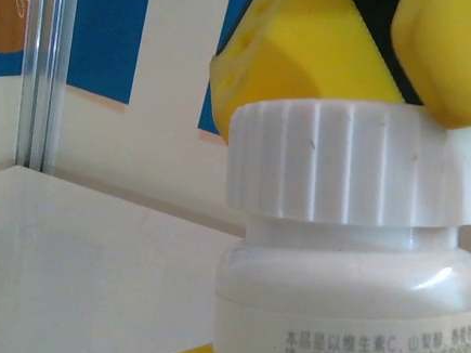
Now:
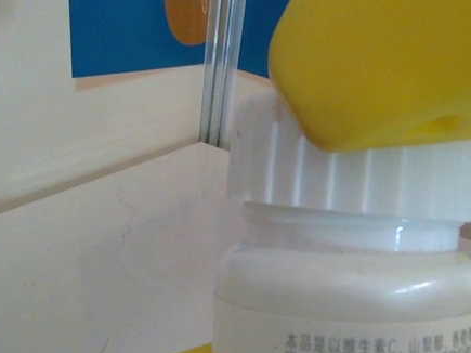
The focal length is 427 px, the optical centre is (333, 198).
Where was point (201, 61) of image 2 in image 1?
[18, 72]
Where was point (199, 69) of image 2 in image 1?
[16, 82]
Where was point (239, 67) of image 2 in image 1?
[69, 82]
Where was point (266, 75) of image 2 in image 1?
[105, 93]
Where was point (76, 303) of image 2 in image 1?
out of view
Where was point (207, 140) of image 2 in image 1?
[27, 163]
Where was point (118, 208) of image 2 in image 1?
out of view
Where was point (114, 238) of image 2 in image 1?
out of view
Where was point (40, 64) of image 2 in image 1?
out of view
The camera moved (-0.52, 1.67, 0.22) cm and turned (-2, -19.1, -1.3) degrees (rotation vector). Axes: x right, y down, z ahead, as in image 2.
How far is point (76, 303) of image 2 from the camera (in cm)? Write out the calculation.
In image 1: out of view, so can't triangulate
Depth by eye ≈ 35.7 cm
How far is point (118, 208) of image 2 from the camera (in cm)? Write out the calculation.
In image 1: out of view, so can't triangulate
Depth by eye ≈ 49.8 cm
